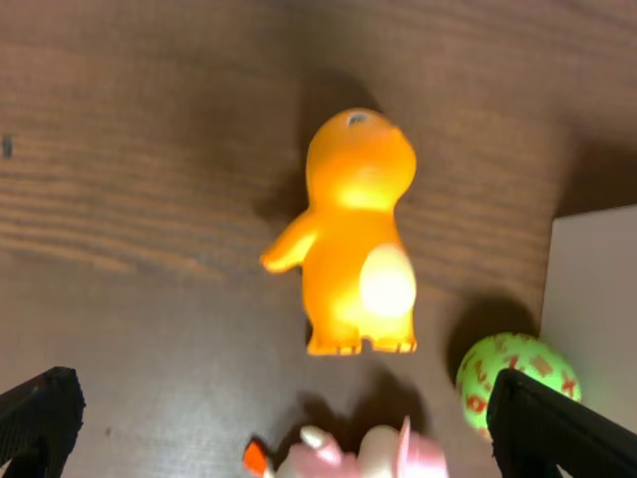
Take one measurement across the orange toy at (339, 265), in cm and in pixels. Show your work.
Physical size ≈ 13.2 cm
Edge pixels: (339, 114), (339, 353)
Size in the image = 353 - 114 = 239 px
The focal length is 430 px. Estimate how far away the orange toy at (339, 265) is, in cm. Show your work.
Distance = focal length × physical size / size in the image = 430 × 13.2 / 239 = 23.7 cm
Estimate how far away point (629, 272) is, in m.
0.229
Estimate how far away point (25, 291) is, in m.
0.282
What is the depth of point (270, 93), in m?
0.303
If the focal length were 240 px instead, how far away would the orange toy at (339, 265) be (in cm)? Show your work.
Distance = focal length × physical size / size in the image = 240 × 13.2 / 239 = 13.3 cm
